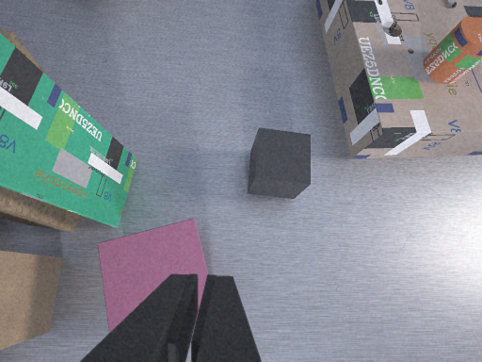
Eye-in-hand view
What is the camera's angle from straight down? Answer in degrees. 20
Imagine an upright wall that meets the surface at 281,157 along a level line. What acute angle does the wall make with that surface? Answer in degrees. 90
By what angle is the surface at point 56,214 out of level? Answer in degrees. 90
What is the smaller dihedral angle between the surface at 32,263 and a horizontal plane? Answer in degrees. 90
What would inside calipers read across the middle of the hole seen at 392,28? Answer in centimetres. 2
